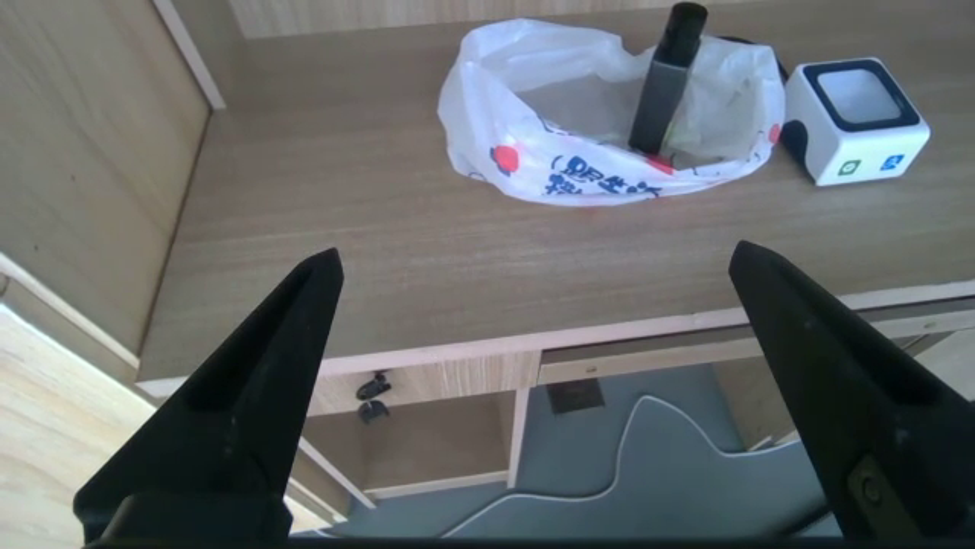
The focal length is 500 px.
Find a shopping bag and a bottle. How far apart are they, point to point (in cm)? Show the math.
Shopping bag: at (503, 138), depth ≈ 40.7 cm
Bottle: at (668, 77), depth ≈ 43.9 cm
Difference in the image plane ≈ 16.0 cm
Depth difference = 43.9 − 40.7 = 3.2 cm
Straight-line distance = √(difference in the image plane² + depth difference²) = √(16.0² + 3.2²) = 16.3 cm
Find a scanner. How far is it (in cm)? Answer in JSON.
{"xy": [861, 118], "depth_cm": 45.6}
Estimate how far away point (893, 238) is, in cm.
45.0
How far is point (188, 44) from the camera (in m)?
0.479
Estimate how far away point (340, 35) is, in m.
0.623
